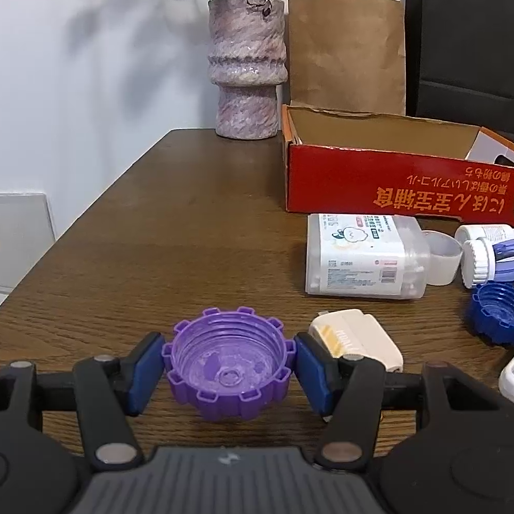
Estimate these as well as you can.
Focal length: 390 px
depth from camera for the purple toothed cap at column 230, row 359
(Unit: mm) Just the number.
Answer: 146
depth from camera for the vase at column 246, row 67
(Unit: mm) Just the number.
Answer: 548
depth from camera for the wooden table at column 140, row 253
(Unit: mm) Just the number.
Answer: 315
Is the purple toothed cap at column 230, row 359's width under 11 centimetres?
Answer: Yes.
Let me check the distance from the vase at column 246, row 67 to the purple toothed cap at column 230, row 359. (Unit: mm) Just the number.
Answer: 514
